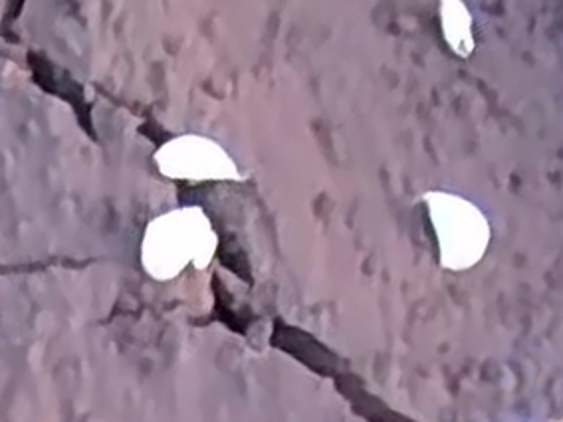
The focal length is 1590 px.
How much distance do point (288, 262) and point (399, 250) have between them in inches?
2.35

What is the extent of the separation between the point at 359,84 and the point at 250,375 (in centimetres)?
20.7

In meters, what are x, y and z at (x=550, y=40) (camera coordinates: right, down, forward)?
(0.140, -0.090, 0.865)

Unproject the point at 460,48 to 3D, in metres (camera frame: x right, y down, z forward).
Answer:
(0.092, -0.084, 0.841)

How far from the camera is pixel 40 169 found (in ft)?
2.366

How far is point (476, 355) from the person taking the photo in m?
0.714

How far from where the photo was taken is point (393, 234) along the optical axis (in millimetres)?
748

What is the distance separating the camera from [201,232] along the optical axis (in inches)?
27.33

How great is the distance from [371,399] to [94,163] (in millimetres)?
167

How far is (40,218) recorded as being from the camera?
27.73 inches

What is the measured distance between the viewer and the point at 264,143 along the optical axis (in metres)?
0.765

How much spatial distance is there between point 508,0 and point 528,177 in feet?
0.405

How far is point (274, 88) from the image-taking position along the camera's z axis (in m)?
0.798

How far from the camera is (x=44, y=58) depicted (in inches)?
30.01

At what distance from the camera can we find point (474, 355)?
2.342 feet

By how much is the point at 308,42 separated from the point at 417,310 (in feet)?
0.594

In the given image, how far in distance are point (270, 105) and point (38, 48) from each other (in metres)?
0.117

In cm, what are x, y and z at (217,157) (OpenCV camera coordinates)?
(-3.0, -2.5, 73.6)
